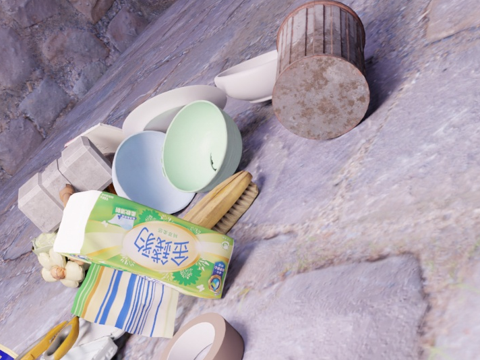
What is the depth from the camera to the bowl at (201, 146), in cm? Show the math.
Opposite edges: (201, 100), (201, 192)
Actual span across the view ≈ 14.9 cm
Apparent span = 192 - 100 = 92 px
Focal length ≈ 620 px
Distance = focal length * actual span / apparent span = 620 * 14.9 / 92 = 100.4 cm
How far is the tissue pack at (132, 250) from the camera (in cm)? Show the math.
Opposite edges: (55, 236), (221, 295)
Actual span across the view ≈ 20.9 cm
Apparent span = sqrt((221 - 55)^2 + (295 - 236)^2) = 176 px
Distance = focal length * actual span / apparent span = 620 * 20.9 / 176 = 73.6 cm
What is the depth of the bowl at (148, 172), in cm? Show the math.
Opposite edges: (116, 193), (195, 193)
Actual span across the view ≈ 13.5 cm
Apparent span = 195 - 116 = 79 px
Distance = focal length * actual span / apparent span = 620 * 13.5 / 79 = 105.9 cm
